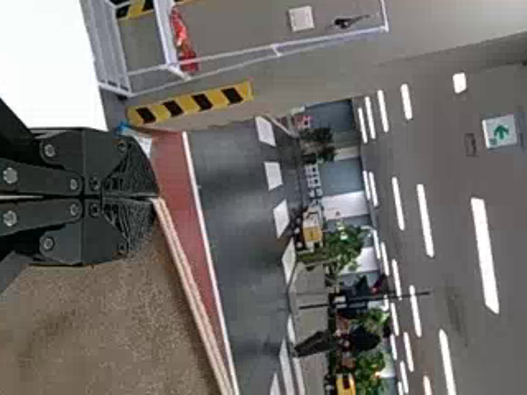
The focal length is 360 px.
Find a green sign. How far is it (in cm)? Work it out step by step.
Location: (501, 130)
Edge pixels: (498, 117), (503, 145)
Apparent span = √((503 − 498)² + (145 − 117)²) = 28 px
Physical span ≈ 21.7 cm
Depth = focal length × physical span ÷ apparent span = 360 × 21.7 ÷ 28 = 279.0 cm
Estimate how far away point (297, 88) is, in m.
2.095
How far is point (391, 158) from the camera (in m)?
8.423
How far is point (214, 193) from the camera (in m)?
3.723
